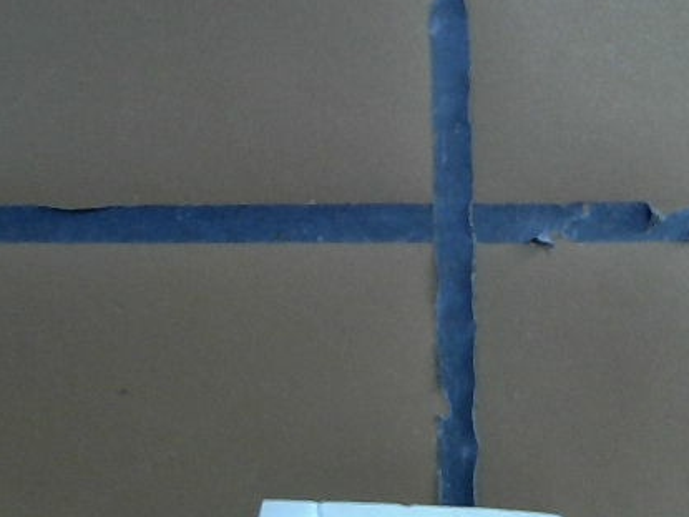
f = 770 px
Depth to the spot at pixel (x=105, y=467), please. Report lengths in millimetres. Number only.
191
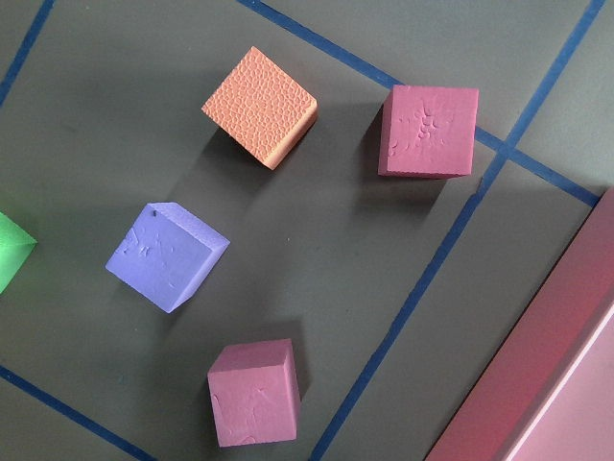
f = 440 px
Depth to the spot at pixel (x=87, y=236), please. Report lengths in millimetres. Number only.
391
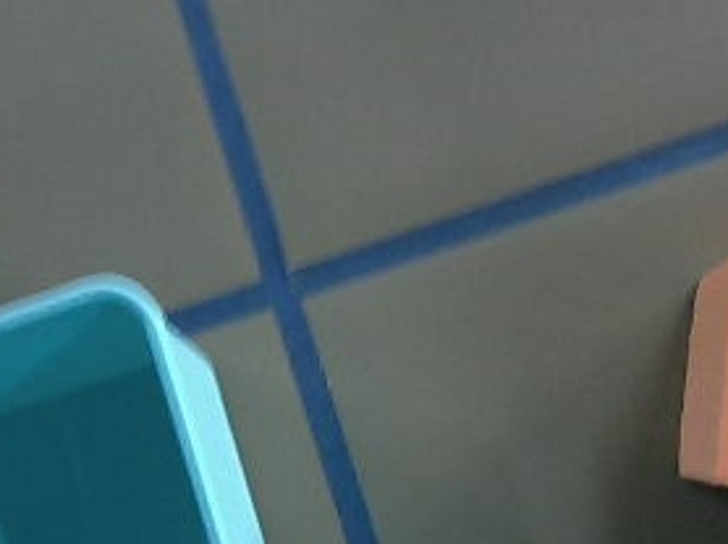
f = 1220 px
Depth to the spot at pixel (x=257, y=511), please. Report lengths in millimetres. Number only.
394
